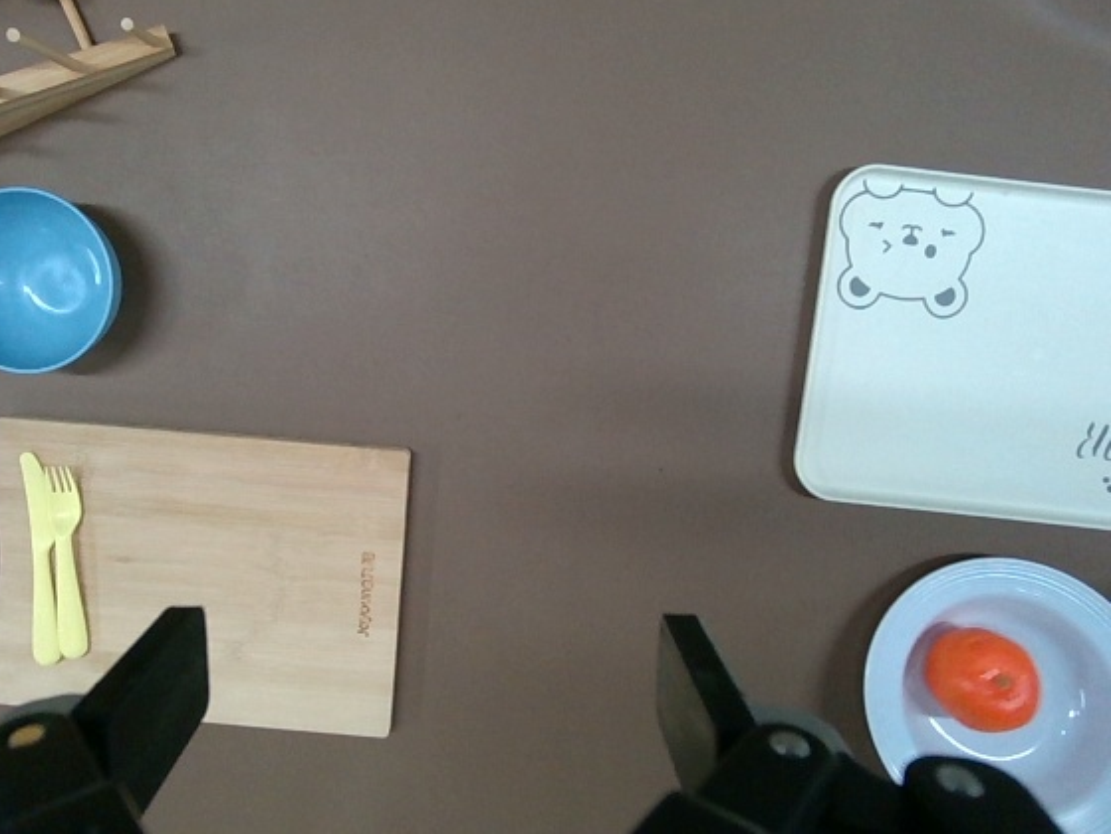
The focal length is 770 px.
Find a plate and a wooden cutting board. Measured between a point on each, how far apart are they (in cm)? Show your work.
Plate: pixel (1034, 604), depth ≈ 61.3 cm
Wooden cutting board: pixel (274, 535), depth ≈ 61.1 cm
Difference in the image plane ≈ 61.2 cm
Depth difference = 61.3 - 61.1 = 0.2 cm
Distance = sqrt(difference in the image plane^2 + depth difference^2) = sqrt(61.2^2 + 0.2^2) = 61.2 cm
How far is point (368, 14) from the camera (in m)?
0.590
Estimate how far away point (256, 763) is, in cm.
63.5
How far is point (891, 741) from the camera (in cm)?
61.6
